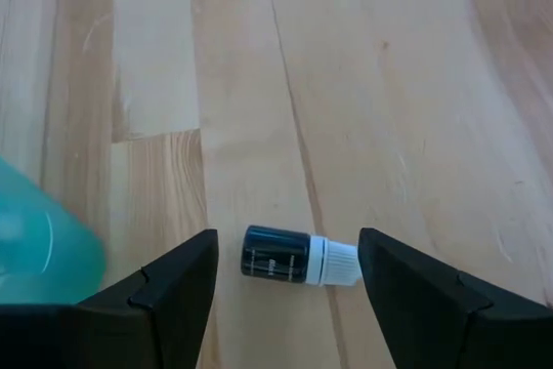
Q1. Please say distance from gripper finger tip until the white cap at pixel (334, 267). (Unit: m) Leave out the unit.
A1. 0.02

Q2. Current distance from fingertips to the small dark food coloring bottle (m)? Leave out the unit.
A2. 0.01

